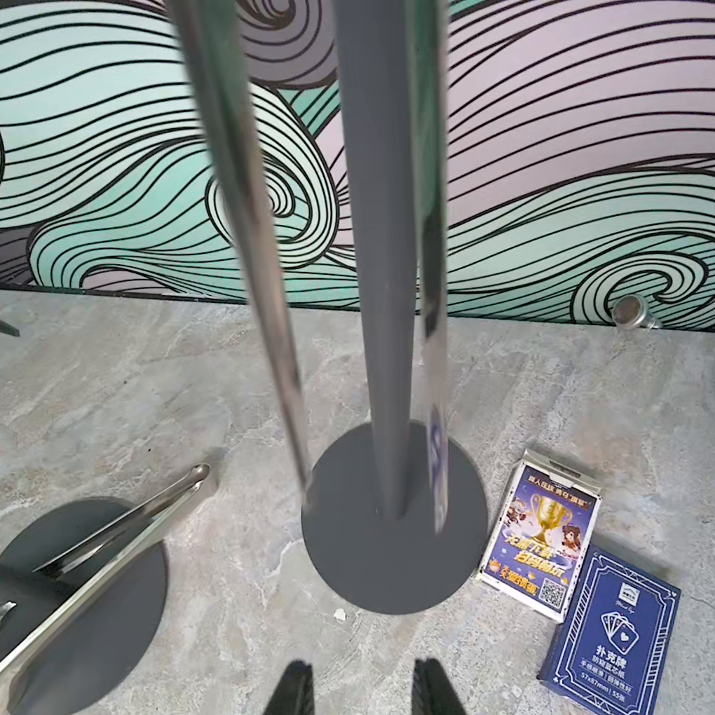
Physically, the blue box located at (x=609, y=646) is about 91 millimetres in length.
